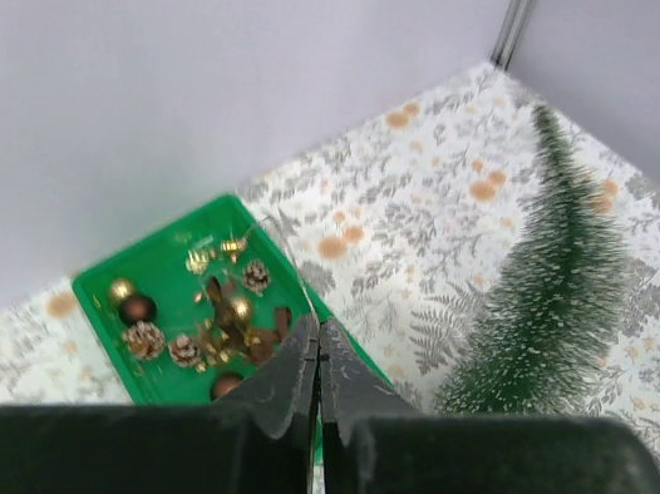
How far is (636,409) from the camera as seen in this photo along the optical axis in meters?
0.599

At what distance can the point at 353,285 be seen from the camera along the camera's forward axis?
2.266ft

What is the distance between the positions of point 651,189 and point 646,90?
0.511ft

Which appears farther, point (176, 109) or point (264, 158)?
point (264, 158)

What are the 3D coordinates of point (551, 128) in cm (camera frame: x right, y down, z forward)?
(14.7, -7.9, 32.8)

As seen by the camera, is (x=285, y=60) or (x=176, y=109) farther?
(x=285, y=60)

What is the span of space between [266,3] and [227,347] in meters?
0.420

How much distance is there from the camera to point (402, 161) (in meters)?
0.819

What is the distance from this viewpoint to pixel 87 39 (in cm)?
48.1

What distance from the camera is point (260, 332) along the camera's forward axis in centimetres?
62.9

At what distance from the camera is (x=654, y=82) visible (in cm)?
76.0

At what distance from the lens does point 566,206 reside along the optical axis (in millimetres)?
346

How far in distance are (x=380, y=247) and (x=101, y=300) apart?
0.395 meters

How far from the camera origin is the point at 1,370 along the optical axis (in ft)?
2.029

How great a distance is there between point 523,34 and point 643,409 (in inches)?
26.33

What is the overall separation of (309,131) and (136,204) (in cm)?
29.3

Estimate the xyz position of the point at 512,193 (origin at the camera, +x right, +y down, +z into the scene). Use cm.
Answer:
(29.0, -8.5, 78.2)

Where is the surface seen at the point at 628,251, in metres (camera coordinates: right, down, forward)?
(0.442, 0.007, 0.725)

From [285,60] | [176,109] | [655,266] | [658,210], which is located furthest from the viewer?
[658,210]

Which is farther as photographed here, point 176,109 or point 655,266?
point 655,266

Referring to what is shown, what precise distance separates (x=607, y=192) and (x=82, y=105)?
0.761 meters

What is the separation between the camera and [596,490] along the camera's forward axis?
30mm

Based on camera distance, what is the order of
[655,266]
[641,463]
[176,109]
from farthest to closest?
[655,266] > [176,109] > [641,463]
